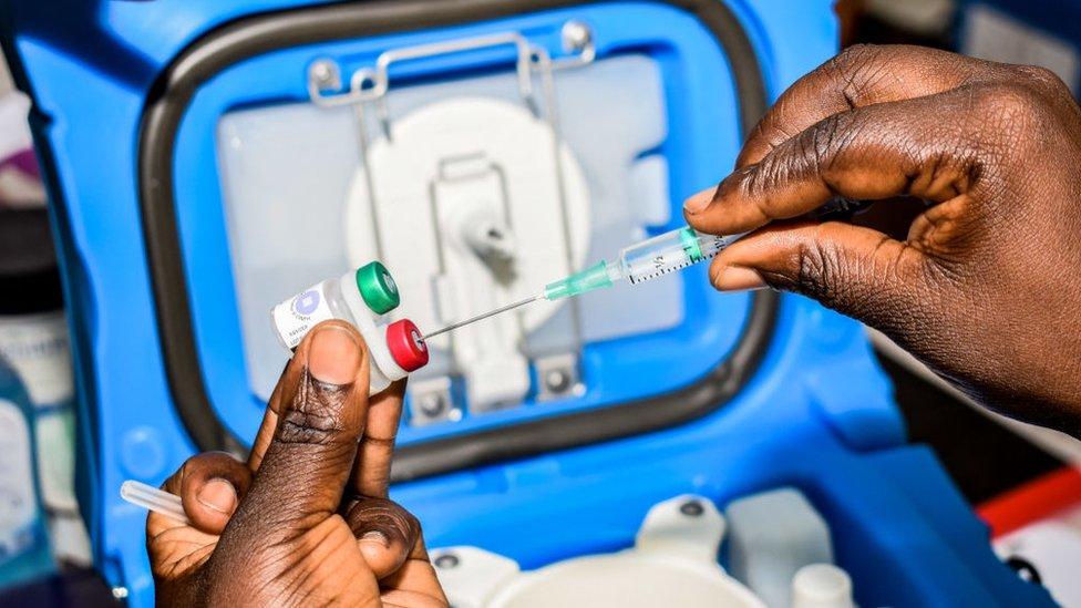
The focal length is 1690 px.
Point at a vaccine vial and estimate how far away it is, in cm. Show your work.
Location: (363, 315)
Edge pixels: (296, 295), (428, 352)
Size in the image = √((428 - 296)² + (352 - 295)²) = 144 px
Physical size ≈ 3.3 cm
Distance from the camera = focal length × physical size / size in the image = 1690 × 3.3 / 144 = 38.7 cm
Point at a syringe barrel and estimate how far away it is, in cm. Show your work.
Location: (670, 253)
Edge pixels: (619, 266), (742, 235)
Size in the image = √((742 - 619)² + (266 - 235)²) = 127 px
Physical size ≈ 3.1 cm
Distance from the camera = focal length × physical size / size in the image = 1690 × 3.1 / 127 = 41.3 cm
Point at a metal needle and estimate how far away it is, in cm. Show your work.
Location: (485, 315)
Edge pixels: (424, 337), (543, 295)
Size in the image = √((543 - 424)² + (337 - 295)²) = 126 px
Physical size ≈ 3.1 cm
Distance from the camera = focal length × physical size / size in the image = 1690 × 3.1 / 126 = 41.6 cm
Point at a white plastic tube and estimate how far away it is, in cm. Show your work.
Location: (154, 500)
Edge pixels: (120, 485), (191, 522)
Size in the image = √((191 - 120)² + (522 - 485)²) = 80 px
Physical size ≈ 1.8 cm
Distance from the camera = focal length × physical size / size in the image = 1690 × 1.8 / 80 = 38.0 cm
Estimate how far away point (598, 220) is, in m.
0.523
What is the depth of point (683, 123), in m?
0.524
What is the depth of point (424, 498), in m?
0.501
